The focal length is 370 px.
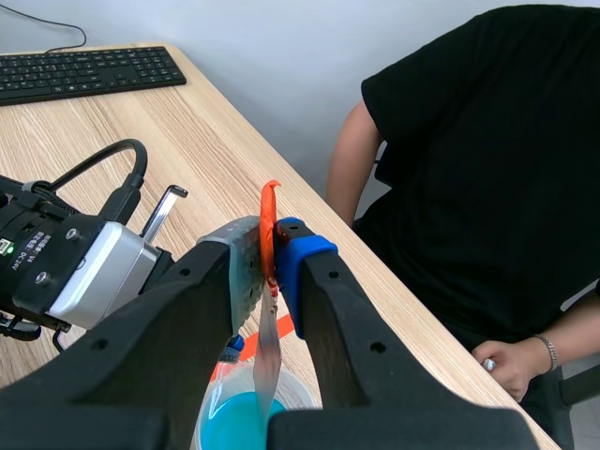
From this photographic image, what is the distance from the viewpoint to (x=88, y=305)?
6.01 inches

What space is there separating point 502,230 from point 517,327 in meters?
0.186

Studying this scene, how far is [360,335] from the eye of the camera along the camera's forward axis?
6.8cm

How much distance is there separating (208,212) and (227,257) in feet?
1.376

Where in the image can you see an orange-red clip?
(269, 211)

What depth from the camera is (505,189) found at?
21.46 inches

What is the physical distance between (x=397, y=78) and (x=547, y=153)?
257 mm

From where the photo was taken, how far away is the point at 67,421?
43 millimetres

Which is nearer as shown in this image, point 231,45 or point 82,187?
point 82,187

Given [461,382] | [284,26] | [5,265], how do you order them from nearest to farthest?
1. [5,265]
2. [461,382]
3. [284,26]

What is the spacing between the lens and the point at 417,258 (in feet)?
2.160

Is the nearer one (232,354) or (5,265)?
(5,265)

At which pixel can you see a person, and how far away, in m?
(487, 169), 0.552 m

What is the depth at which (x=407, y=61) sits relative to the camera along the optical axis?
604mm

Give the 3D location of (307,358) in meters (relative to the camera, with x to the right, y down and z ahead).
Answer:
(0.002, 0.149, 0.402)

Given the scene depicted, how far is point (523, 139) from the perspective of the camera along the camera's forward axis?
1.695ft

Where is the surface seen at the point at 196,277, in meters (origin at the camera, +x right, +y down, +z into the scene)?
(-0.025, 0.013, 0.085)

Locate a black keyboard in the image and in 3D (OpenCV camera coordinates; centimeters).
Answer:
(89, 73), at (-36.8, -25.5, 61.7)

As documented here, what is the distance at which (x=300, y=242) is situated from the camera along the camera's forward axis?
0.105m

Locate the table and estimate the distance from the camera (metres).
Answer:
(216,150), 0.589 metres

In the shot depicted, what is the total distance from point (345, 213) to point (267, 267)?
2.013ft
